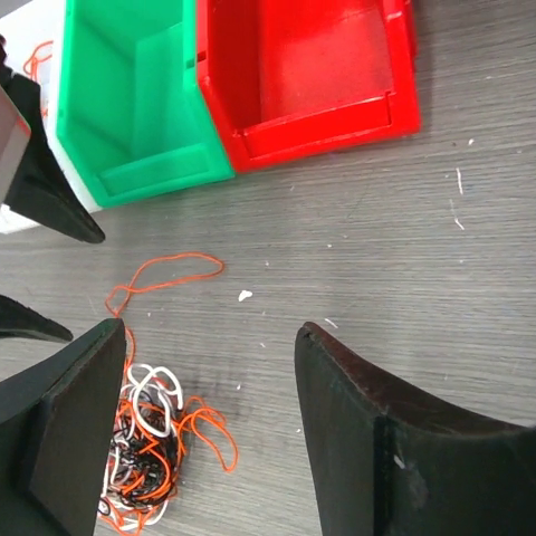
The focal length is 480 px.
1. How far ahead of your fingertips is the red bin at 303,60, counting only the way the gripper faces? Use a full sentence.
The along-axis distance from the fingertips to the red bin at 303,60 works out to 26.4cm.
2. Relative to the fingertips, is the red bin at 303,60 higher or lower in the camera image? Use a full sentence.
The red bin at 303,60 is higher in the camera image.
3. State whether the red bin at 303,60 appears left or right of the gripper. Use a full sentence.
Relative to the end effector, the red bin at 303,60 falls on the right.
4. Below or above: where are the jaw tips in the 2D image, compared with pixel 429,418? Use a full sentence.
The jaw tips appear above pixel 429,418 in the 2D image.
